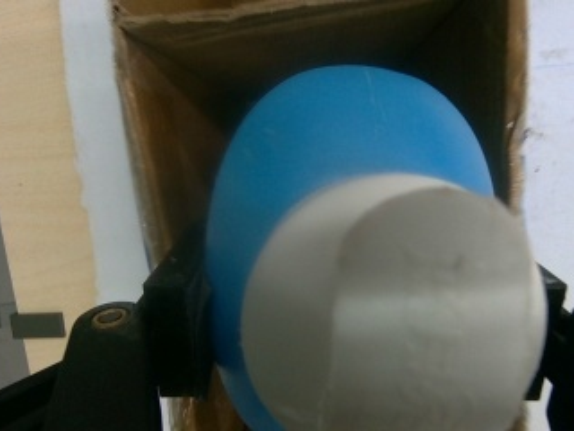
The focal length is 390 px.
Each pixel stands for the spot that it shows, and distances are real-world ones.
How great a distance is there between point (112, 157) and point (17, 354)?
3.522ft

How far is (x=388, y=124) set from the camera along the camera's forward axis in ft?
0.25

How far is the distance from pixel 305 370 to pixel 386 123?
0.05m

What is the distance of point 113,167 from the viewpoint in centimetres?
28.4

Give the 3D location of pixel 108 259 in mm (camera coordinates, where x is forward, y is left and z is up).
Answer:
(296, 134, -33)

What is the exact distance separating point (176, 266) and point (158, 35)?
0.217ft

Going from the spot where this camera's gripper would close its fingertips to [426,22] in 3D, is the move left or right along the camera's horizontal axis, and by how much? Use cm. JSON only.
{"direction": "right", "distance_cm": 3.1}

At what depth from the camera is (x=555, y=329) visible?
75 millimetres

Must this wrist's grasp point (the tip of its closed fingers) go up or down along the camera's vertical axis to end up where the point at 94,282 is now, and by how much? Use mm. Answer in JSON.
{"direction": "down", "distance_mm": 45}

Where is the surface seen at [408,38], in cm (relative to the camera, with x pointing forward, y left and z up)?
(13.3, -4.2, 6.1)

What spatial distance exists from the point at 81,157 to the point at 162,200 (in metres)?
0.21

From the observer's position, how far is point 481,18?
0.10 metres

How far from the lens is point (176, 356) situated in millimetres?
74

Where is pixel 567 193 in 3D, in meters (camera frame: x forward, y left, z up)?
(0.247, -0.183, 0.015)

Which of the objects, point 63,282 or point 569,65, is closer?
point 569,65

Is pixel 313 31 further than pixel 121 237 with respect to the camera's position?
No

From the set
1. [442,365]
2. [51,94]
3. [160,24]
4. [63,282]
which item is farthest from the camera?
[63,282]

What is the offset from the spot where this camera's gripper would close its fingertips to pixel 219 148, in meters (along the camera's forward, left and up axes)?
(0.059, 0.042, 0.037)

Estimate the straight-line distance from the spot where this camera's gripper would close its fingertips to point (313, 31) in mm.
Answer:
64

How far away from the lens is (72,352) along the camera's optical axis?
0.205 feet

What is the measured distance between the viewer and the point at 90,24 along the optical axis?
274 mm

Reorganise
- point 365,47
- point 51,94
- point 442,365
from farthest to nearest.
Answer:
point 51,94 > point 365,47 > point 442,365

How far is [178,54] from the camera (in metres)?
0.12

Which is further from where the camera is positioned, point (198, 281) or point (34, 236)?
point (34, 236)

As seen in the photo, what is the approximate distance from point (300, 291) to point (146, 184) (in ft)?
0.22

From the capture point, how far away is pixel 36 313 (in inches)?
12.54

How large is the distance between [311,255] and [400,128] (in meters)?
0.03
